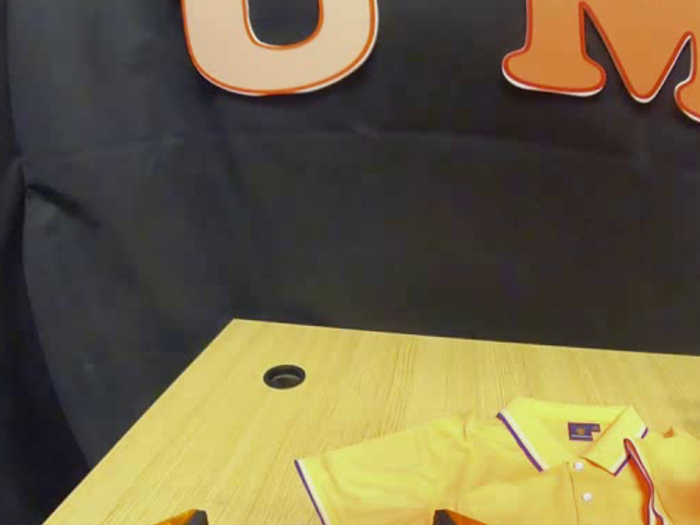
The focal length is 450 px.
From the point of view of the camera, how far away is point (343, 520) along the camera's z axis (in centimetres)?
33.2

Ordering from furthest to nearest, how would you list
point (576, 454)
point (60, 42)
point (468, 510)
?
point (60, 42) → point (576, 454) → point (468, 510)

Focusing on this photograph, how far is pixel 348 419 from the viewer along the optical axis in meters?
0.47

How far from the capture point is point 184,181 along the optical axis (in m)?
0.63

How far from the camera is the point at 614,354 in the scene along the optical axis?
57.8cm

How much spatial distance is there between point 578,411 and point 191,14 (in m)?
0.78

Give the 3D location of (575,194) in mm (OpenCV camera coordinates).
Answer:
(286, -108, 513)

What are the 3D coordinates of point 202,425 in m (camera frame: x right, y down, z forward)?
(-0.171, 0.212, 0.464)

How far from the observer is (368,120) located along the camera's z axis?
0.54m

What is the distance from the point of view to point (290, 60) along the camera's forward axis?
525 mm

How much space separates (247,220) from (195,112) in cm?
20.1

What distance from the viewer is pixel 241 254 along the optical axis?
2.183 feet

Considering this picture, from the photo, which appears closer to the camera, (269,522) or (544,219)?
(269,522)

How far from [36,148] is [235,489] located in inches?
24.85

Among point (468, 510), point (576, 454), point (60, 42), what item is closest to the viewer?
point (468, 510)

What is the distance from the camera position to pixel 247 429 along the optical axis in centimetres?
45.8

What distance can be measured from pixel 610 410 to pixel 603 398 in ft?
0.14

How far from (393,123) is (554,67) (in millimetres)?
221

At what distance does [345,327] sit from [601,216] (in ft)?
1.38

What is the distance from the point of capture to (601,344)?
59.0cm

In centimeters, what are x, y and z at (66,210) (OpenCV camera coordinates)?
(-43.9, -11.0, 59.7)

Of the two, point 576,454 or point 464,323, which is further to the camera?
point 464,323

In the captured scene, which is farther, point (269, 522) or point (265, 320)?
point (265, 320)
